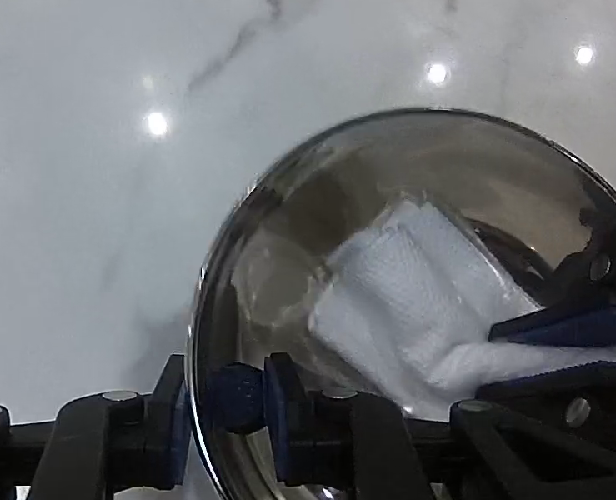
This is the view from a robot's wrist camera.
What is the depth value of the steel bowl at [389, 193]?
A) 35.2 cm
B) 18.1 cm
B
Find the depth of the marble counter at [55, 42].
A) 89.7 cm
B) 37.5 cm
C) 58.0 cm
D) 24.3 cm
D
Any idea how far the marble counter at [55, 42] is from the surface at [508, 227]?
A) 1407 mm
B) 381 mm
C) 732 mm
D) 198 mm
D
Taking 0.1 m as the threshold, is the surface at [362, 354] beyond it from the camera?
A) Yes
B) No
A
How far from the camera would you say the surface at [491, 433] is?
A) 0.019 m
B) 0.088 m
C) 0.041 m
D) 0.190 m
B
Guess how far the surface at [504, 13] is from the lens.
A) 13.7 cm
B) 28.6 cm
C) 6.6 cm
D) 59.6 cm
B
